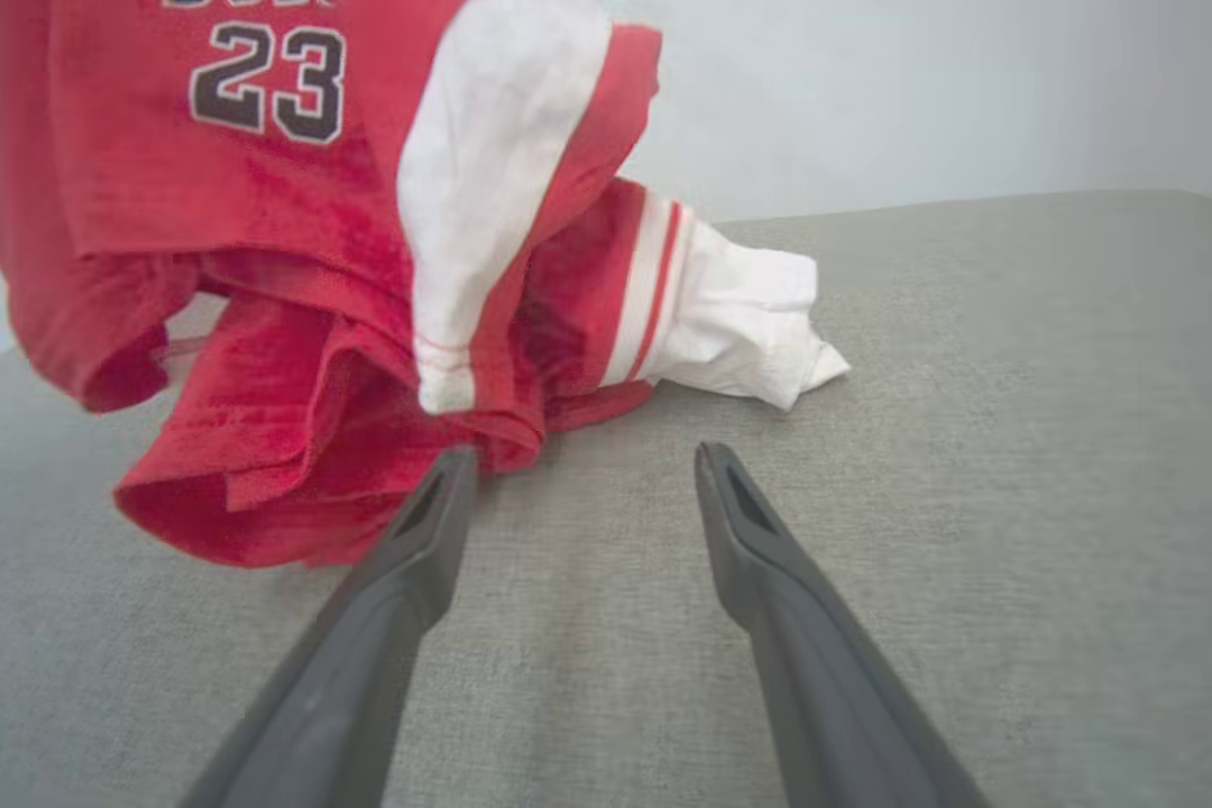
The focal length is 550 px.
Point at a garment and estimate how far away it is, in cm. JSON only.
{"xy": [313, 246], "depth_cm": 14.7}
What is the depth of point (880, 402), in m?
0.219
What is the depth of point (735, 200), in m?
0.554
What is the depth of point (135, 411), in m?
0.313
